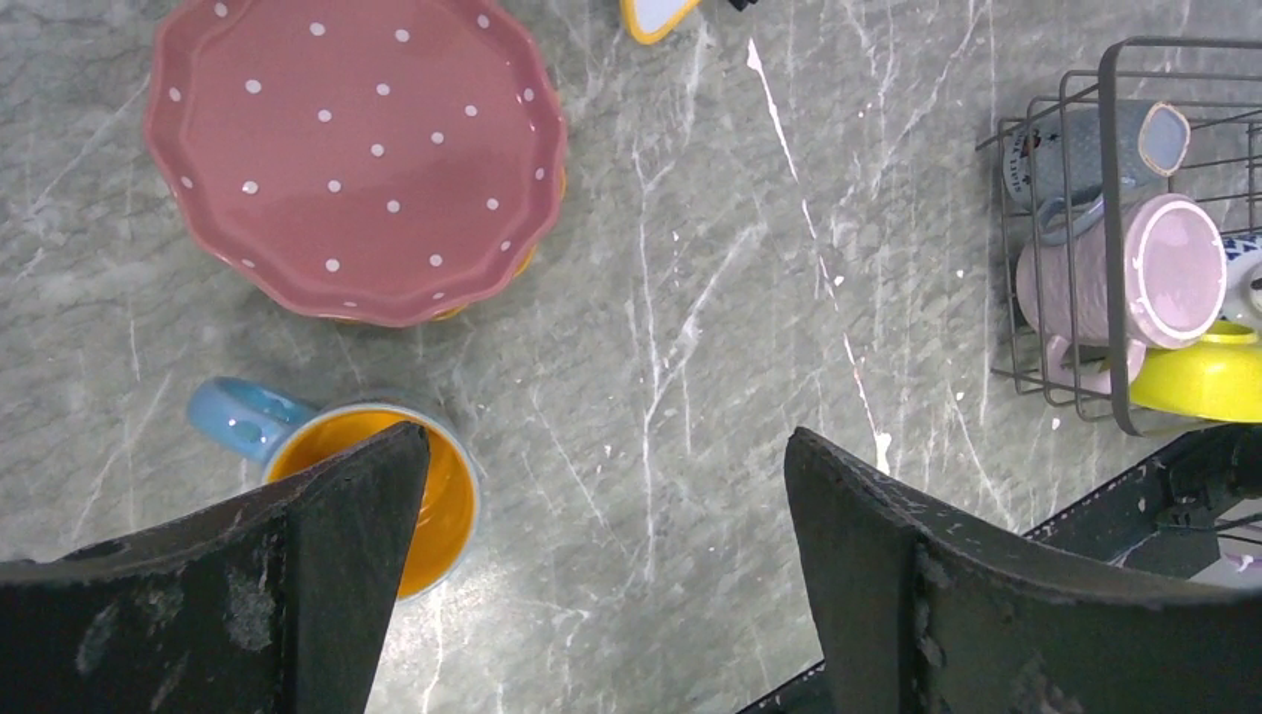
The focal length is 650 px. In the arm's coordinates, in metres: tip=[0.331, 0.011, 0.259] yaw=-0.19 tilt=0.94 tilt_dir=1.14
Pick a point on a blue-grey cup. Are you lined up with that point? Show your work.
Blue-grey cup: at (1154, 130)
Where the gripper would land if it went straight down: (493, 396)
Error right in the picture: about 0.392 m
Error up in the picture: about 0.169 m
Picture right, in the arm's axes = (cos(yaw), sin(yaw)) = (cos(-0.19), sin(-0.19)) = (0.982, -0.189)
Picture up, in the arm's axes = (-sin(yaw), cos(yaw)) = (0.189, 0.982)
Move = error right * picture right + error up * picture up = 0.392 * (0.982, -0.189) + 0.169 * (0.189, 0.982) = (0.417, 0.092) m
New position = tip + move = (0.331, 0.011) + (0.417, 0.092) = (0.748, 0.103) m
Distance to move = sqrt(0.417^2 + 0.092^2) = 0.427 m
Lined up (within 0.02 m)? 0.427 >= 0.02, so no
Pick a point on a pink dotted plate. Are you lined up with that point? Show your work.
Pink dotted plate: at (356, 125)
Where the gripper would land if it went straight down: (493, 396)
Error right in the picture: about -0.075 m
Error up in the picture: about 0.141 m
Picture right, in the arm's axes = (cos(yaw), sin(yaw)) = (cos(-0.19), sin(-0.19)) = (0.982, -0.189)
Picture up, in the arm's axes = (-sin(yaw), cos(yaw)) = (0.189, 0.982)
Move = error right * picture right + error up * picture up = -0.075 * (0.982, -0.189) + 0.141 * (0.189, 0.982) = (-0.047, 0.153) m
New position = tip + move = (0.331, 0.011) + (-0.047, 0.153) = (0.284, 0.164) m
Distance to move = sqrt((-0.047)^2 + 0.153^2) = 0.160 m
Lined up (within 0.02 m)? 0.160 >= 0.02, so no
